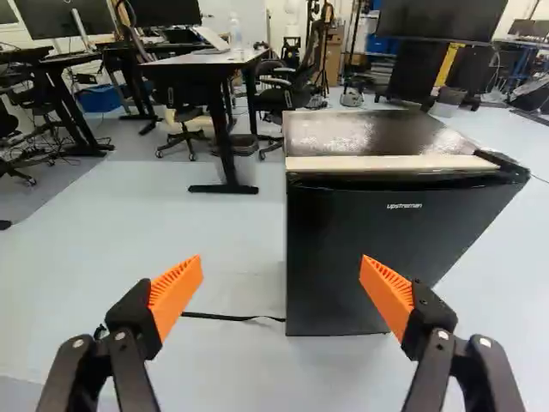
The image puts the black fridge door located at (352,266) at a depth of 535 millimetres.
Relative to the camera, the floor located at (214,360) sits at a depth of 813 millimetres.
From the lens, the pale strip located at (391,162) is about 403 millimetres away.
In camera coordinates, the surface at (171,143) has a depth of 2143 millimetres.
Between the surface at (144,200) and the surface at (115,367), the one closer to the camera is the surface at (115,367).
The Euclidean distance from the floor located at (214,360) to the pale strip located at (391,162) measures 941 millimetres.
